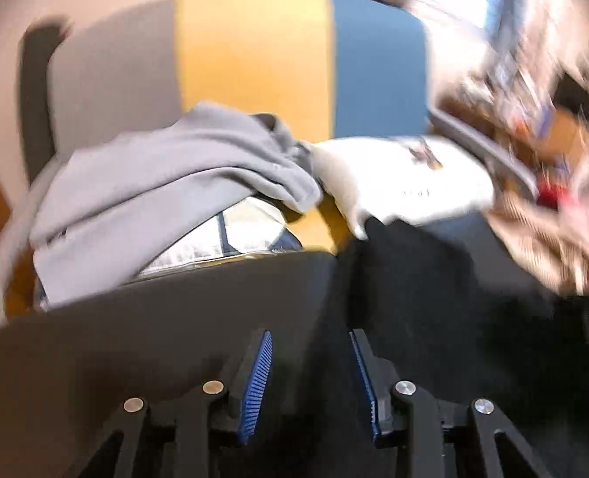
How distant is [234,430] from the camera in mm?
58

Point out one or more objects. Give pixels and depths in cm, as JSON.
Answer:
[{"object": "dark table", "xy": [138, 331], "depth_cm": 19.0}, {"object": "grey hoodie", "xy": [160, 177], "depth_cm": 41.5}, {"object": "black garment", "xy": [424, 291], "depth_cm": 20.7}, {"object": "white printed shirt", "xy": [410, 177], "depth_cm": 53.7}]

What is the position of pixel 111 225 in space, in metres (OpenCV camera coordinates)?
(-0.296, -0.029, 0.367)

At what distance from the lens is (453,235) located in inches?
11.20

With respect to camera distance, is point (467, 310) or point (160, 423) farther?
point (467, 310)

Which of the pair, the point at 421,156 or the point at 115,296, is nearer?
the point at 115,296

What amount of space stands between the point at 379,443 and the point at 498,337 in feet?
0.621

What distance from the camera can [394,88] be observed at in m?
0.678

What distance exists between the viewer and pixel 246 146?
1.656 ft

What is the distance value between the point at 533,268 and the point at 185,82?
29.27 inches

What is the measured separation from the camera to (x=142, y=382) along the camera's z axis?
15.9cm

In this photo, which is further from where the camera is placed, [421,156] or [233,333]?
[421,156]

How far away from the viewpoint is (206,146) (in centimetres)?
46.7

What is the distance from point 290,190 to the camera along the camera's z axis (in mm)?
526

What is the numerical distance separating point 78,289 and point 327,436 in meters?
0.422

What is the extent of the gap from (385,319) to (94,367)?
0.243 metres

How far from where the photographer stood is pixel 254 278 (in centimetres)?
23.4

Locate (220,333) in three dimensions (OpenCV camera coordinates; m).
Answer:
(-0.058, 0.072, 0.195)
